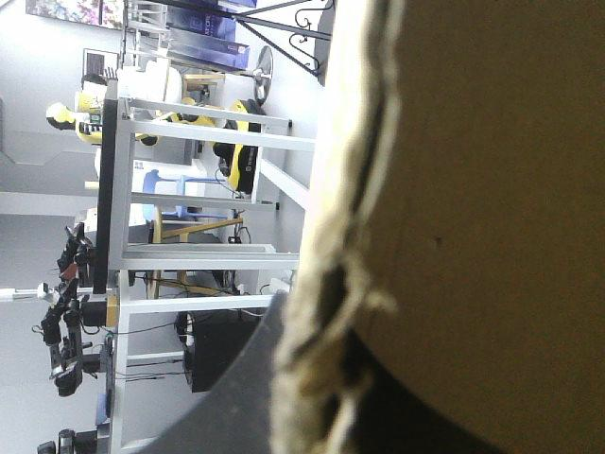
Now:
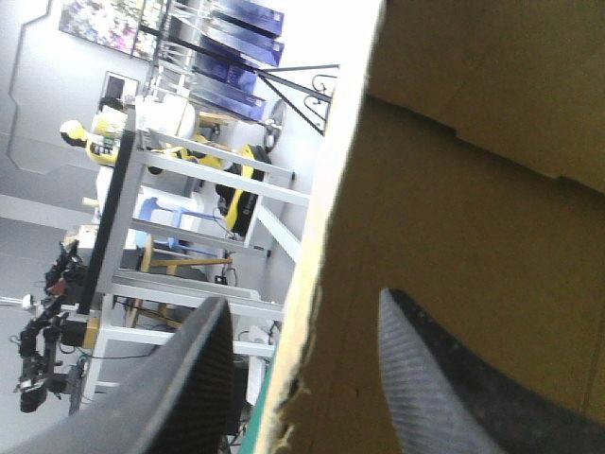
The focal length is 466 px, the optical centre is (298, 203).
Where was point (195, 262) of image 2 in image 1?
[206, 227]
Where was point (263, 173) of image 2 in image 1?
[259, 126]
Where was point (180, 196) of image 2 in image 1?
[180, 165]
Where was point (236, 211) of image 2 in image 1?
[238, 170]
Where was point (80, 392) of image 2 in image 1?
[113, 369]
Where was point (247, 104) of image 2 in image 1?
[229, 53]
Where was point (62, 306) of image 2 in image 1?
[79, 290]
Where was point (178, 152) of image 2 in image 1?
[168, 118]
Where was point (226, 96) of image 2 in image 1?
[206, 48]
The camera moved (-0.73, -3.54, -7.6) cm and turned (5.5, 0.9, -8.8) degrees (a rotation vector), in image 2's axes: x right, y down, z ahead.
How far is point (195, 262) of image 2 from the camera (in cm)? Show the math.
In image 1: (206, 227)
Lens distortion: small
With the camera's turn undone = (206, 227) rotated by (-5.5, -0.9, 8.8) degrees = (192, 257)
Parallax in y = 257 − 262 = -5 px, too small to triangulate
Depth by eye ≈ 338.8 cm
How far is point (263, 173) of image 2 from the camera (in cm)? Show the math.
In image 1: (259, 126)
Lens distortion: small
With the camera's turn undone = (259, 126) rotated by (-5.5, -0.9, 8.8) degrees = (261, 166)
Parallax in y = 166 − 173 = -7 px, too small to triangulate
Depth by eye ≈ 313.9 cm
